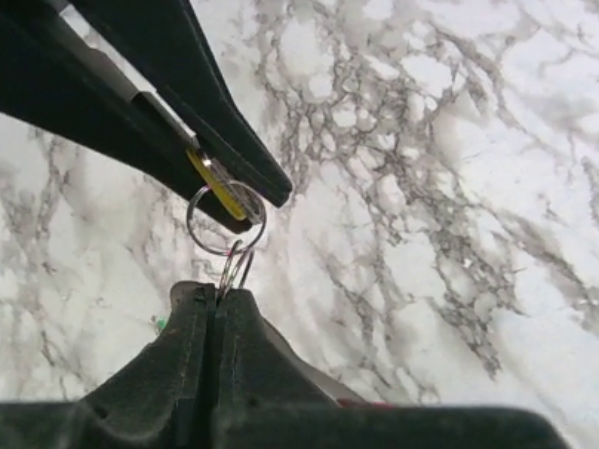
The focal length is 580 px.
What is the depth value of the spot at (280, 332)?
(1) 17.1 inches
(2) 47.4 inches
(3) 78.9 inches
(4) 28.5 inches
1
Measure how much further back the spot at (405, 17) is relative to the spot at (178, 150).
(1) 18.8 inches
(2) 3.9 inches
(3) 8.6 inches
1
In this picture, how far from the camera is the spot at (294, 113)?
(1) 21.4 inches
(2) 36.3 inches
1
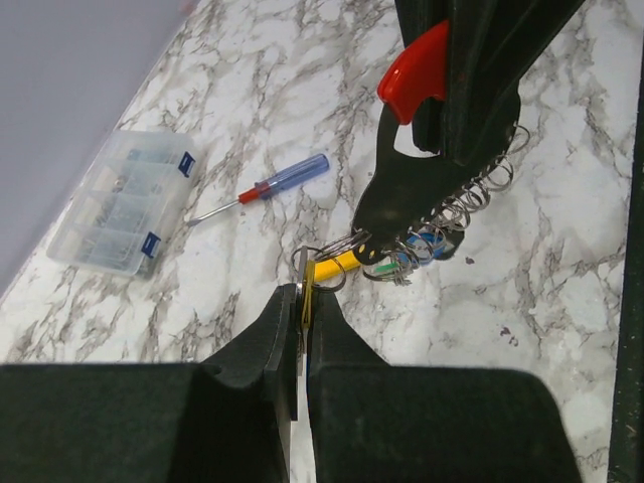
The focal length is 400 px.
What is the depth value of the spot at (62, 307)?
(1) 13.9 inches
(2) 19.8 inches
2
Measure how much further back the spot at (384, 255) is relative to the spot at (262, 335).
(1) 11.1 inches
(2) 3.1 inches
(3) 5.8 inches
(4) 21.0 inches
2
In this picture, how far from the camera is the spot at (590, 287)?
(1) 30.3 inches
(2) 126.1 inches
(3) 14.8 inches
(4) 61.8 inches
3
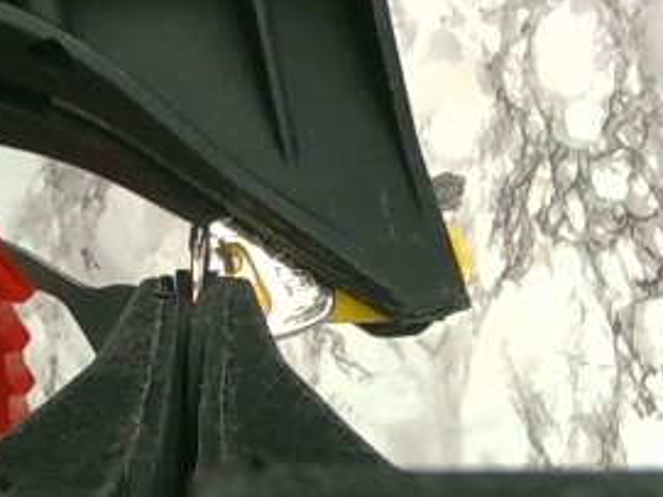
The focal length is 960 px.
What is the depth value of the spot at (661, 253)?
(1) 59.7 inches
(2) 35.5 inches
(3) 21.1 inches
3
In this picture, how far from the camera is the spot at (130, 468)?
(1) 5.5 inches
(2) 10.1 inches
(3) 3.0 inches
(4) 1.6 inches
3
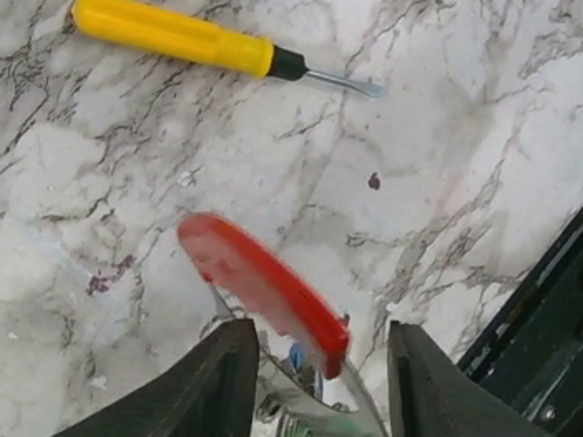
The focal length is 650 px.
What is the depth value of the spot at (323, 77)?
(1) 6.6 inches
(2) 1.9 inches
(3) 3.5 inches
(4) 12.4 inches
4
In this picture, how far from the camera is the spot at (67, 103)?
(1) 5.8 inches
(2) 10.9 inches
2
